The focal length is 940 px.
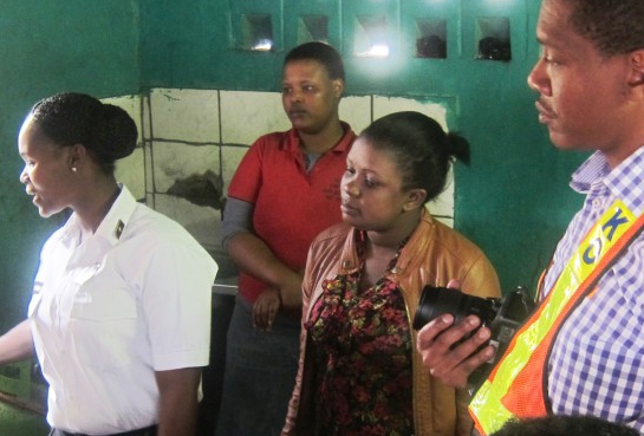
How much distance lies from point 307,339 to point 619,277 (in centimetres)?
112

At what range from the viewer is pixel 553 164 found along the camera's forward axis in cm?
332

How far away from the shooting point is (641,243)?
1237 mm

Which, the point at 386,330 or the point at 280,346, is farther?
the point at 280,346

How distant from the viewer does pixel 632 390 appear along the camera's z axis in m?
1.25

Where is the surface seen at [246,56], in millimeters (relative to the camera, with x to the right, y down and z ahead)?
(-301, -641, 3753)

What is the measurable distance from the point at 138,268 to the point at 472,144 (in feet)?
5.51

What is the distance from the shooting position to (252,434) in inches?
124

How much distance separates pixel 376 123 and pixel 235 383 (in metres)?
1.26

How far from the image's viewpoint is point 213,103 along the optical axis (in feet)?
12.6

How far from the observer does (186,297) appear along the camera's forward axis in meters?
2.13

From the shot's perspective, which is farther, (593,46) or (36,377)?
(36,377)

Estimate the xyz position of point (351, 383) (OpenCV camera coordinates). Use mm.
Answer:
(68, 381, 2153)

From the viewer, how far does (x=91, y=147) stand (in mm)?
2203

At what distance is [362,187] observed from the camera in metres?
2.22

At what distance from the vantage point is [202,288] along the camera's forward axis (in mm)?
2171

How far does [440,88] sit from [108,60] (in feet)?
4.35

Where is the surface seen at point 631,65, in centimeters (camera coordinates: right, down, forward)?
(43, -21, 133)

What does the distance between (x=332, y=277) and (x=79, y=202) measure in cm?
63

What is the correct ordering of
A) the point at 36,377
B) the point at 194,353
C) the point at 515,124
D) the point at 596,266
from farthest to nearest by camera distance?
1. the point at 515,124
2. the point at 36,377
3. the point at 194,353
4. the point at 596,266

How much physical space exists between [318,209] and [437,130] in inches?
35.4

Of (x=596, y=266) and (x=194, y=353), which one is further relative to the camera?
(x=194, y=353)

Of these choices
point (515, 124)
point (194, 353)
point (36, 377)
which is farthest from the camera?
point (515, 124)
